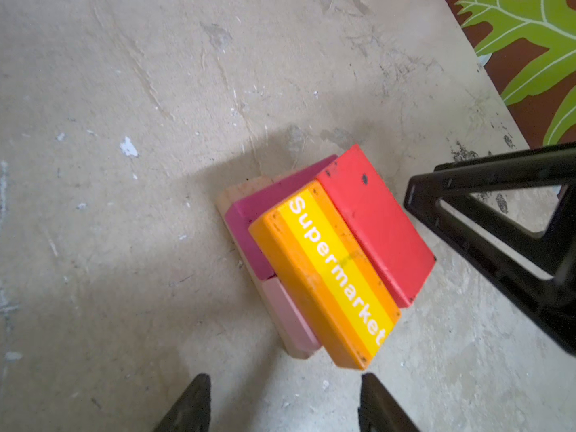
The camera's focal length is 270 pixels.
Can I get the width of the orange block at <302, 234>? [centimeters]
3.0 cm

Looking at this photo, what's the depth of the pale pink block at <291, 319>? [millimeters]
103 mm

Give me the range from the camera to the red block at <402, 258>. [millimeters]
111 mm

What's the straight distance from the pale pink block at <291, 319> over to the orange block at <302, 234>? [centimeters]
3.2 cm

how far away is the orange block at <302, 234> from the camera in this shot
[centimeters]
9.2 cm

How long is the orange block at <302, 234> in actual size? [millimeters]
57 mm

